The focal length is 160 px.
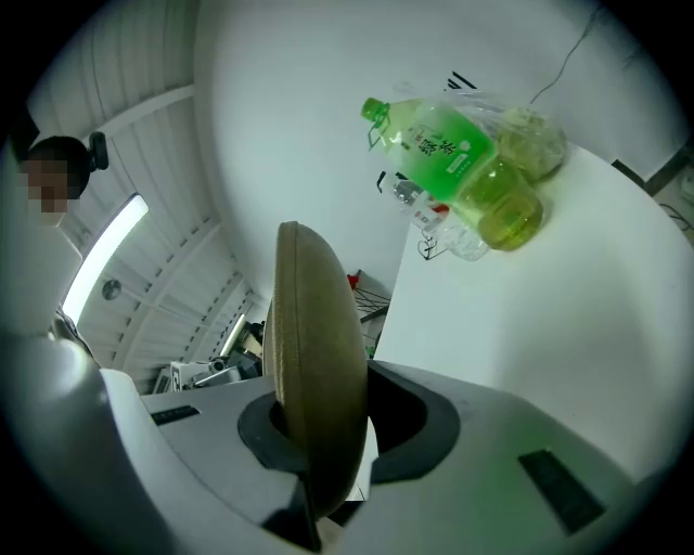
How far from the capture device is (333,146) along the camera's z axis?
2.608 ft

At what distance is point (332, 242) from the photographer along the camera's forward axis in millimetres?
1515

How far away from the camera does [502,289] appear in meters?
0.195

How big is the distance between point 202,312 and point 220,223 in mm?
2094

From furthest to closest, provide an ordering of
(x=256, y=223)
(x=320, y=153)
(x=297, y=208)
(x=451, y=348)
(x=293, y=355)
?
(x=256, y=223) > (x=297, y=208) > (x=320, y=153) > (x=451, y=348) > (x=293, y=355)

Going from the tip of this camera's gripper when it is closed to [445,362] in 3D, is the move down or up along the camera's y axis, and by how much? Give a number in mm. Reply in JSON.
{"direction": "down", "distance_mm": 81}

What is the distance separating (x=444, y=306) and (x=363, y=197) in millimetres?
952

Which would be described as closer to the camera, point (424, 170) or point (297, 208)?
point (424, 170)

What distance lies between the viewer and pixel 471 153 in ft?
0.428

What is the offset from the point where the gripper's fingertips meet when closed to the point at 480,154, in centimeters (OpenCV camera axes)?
(15.4, -19.7, 2.0)

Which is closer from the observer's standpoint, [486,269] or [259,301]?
[486,269]

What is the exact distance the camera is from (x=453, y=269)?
1.077ft

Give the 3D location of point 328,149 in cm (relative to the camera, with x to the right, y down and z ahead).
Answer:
(-13.5, -79.3, 81.5)

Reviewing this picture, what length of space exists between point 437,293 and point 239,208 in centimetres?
209.5

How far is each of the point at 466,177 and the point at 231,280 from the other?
4.419 metres

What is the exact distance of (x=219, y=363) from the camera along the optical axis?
0.225 m

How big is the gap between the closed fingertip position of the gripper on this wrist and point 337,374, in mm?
34

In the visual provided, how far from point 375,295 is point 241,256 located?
8.252ft

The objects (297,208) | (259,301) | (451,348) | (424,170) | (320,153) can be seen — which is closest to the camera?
(424,170)

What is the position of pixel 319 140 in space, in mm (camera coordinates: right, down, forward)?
(-184, -836, 781)

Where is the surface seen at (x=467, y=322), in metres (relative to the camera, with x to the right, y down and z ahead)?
(0.194, 0.067, 0.234)

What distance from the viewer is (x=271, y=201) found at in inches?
52.02

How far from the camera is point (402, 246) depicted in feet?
4.130

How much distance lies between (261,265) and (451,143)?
9.749 ft

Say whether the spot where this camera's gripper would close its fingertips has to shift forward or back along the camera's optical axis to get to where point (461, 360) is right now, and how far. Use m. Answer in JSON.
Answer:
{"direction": "forward", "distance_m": 0.102}

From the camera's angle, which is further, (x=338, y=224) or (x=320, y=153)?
(x=338, y=224)

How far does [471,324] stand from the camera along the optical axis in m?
0.226
